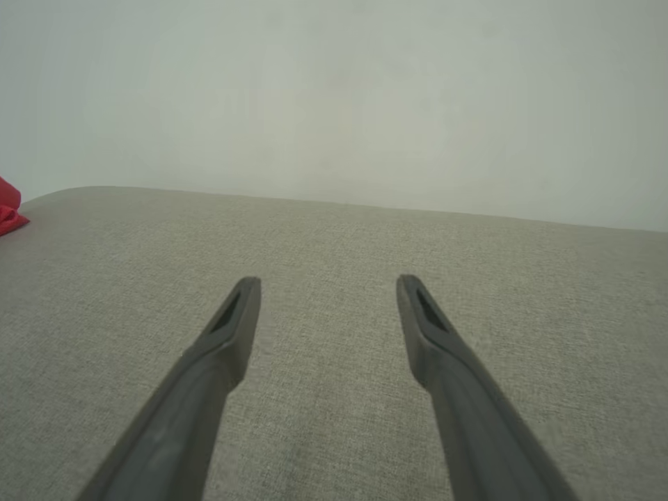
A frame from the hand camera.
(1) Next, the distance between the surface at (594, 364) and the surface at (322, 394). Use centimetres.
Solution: 15.8 cm
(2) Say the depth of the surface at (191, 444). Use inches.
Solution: Approximately 2.5 in.
